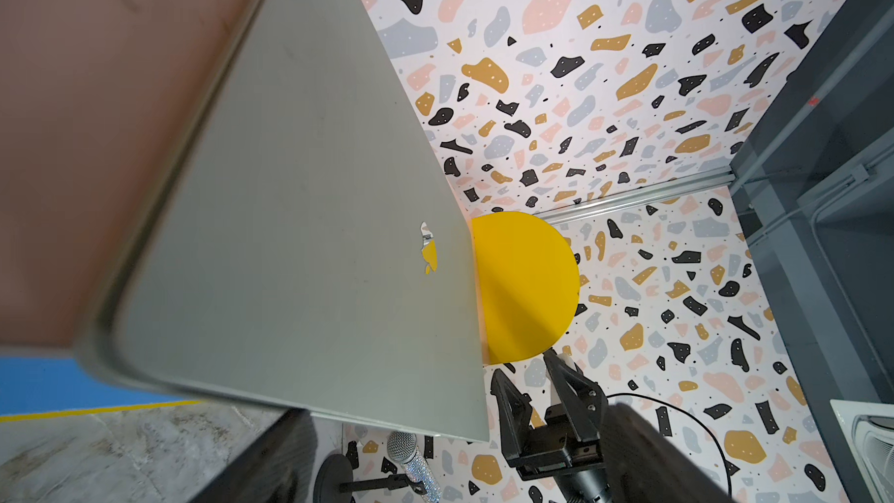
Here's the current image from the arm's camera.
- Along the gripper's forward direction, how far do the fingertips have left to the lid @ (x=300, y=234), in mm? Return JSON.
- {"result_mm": 34}
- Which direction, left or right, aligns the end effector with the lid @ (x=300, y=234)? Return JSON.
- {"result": "left"}
